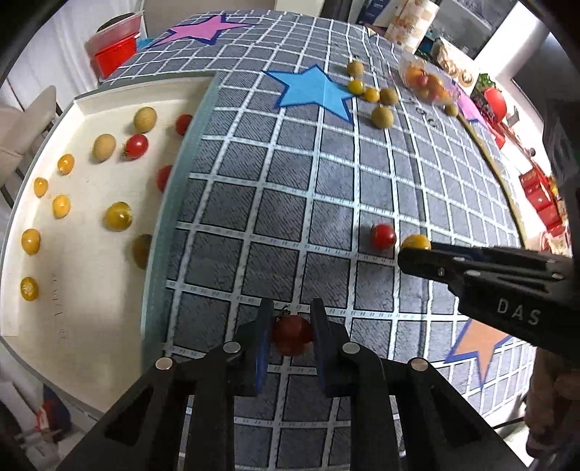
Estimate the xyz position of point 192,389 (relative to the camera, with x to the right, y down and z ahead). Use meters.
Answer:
(-0.037, 0.053, 0.065)

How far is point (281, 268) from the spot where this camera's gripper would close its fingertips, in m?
0.030

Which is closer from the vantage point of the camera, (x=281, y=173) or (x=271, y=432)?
(x=271, y=432)

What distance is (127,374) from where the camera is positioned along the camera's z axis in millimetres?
106

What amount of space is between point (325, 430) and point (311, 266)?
0.125 metres

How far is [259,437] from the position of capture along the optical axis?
4.42 inches

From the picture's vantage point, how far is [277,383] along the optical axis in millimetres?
128

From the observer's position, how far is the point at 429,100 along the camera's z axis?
0.264m

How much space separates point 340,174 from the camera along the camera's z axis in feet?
0.603

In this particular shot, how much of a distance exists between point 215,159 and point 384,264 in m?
0.161

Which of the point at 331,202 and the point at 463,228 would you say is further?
the point at 463,228

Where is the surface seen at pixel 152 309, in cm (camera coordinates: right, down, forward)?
(-7.9, 3.5, 10.6)

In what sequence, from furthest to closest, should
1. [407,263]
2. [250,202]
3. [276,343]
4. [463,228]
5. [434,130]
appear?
1. [434,130]
2. [463,228]
3. [250,202]
4. [407,263]
5. [276,343]

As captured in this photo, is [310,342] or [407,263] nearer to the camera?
[310,342]

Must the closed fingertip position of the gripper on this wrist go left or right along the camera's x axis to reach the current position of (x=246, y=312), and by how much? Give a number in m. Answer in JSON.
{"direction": "left", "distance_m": 0.030}

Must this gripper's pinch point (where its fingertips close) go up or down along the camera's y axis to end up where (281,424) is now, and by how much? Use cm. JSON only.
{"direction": "down", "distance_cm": 8.7}

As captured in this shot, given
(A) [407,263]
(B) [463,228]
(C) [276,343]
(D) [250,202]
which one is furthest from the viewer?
(B) [463,228]

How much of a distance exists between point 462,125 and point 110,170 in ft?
1.730

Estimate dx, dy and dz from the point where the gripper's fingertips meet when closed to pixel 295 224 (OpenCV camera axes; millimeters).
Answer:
(3, -52, 33)

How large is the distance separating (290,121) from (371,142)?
8.5cm

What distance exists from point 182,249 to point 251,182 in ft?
0.240

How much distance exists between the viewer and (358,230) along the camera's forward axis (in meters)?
0.171

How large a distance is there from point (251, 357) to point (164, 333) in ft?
0.282

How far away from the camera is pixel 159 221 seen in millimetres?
110

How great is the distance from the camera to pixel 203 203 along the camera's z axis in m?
0.155

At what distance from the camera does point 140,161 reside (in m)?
0.152

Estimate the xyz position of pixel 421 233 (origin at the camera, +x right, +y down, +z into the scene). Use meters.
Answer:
(0.119, -0.013, 0.182)
